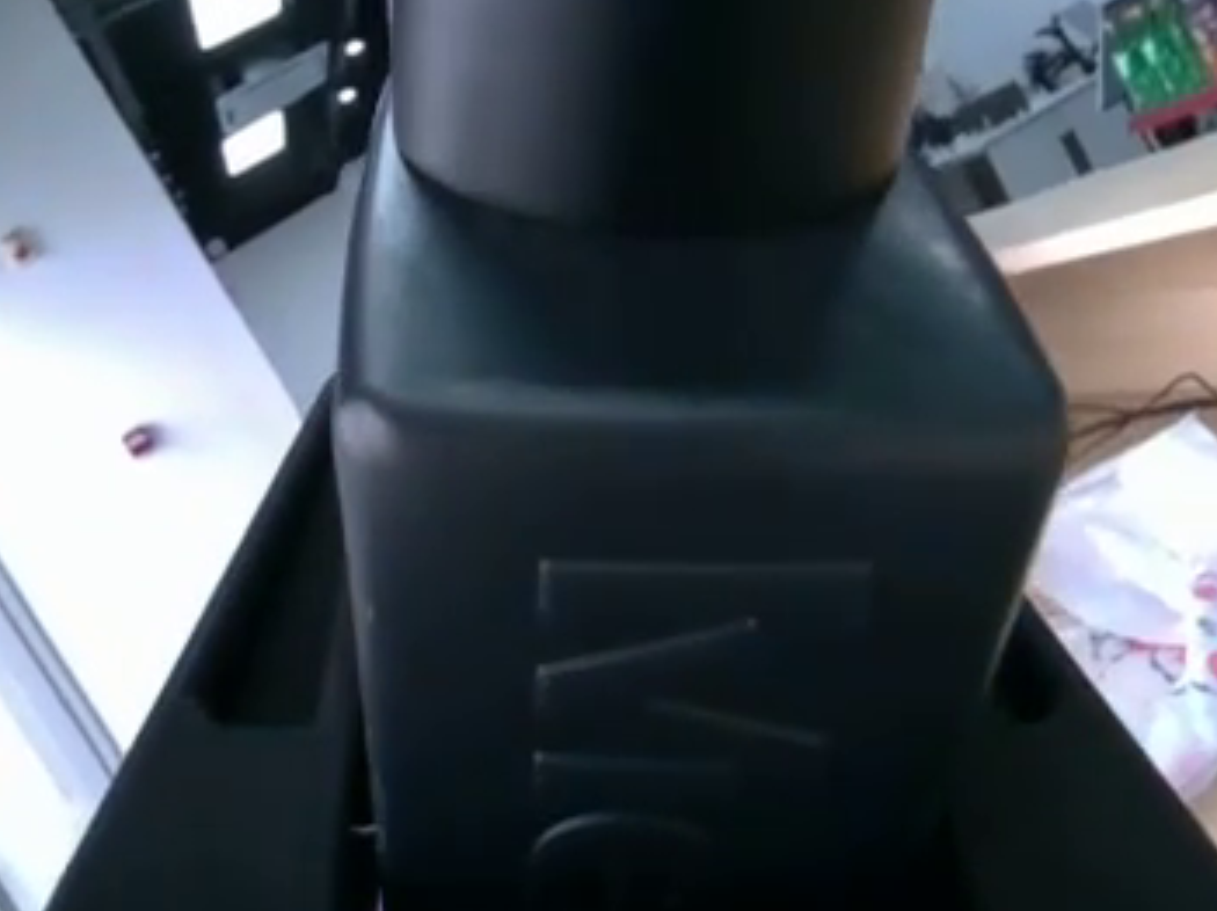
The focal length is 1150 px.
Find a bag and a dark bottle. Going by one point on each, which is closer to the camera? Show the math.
Bag: at (1163, 498), depth ≈ 60.1 cm
Dark bottle: at (676, 658), depth ≈ 6.3 cm
Compare the depths: 6.3 < 60.1
Closer: dark bottle
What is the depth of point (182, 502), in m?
3.218
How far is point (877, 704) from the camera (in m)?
0.065
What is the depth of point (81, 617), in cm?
313.4
